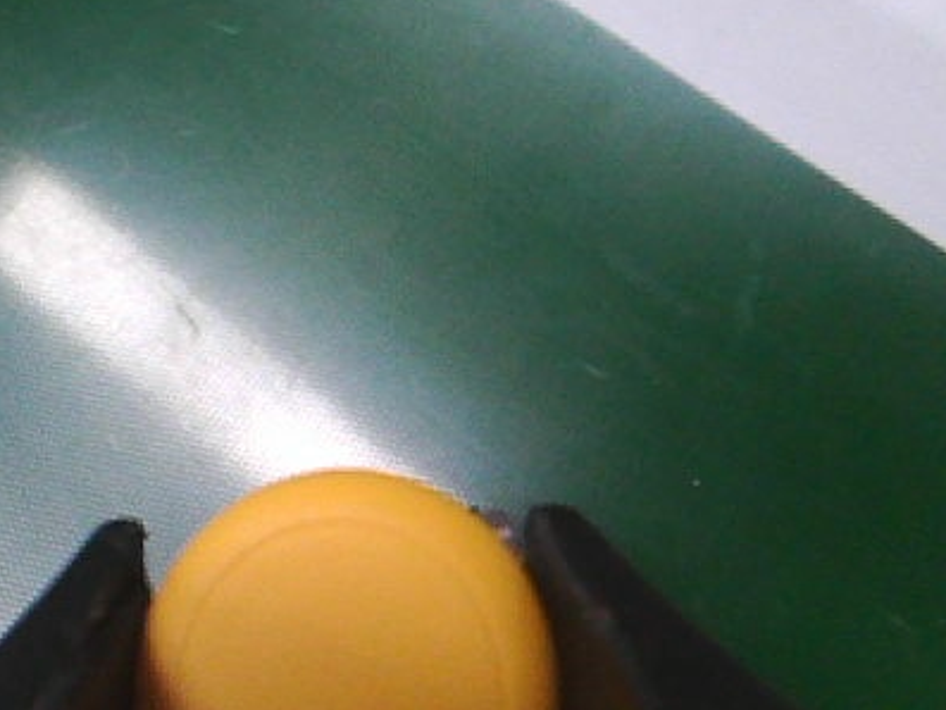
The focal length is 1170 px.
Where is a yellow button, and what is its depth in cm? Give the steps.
Location: (351, 661)
Endpoints: (141, 679), (554, 679)
Size in pixels = 554 − 141 = 413 px
Actual size ≈ 3.4 cm
Distance from the camera = focal length × actual size / size in pixels = 1170 × 3.4 / 413 = 9.6 cm
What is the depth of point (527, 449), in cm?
18.1
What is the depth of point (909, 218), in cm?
25.8
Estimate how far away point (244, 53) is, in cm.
20.1
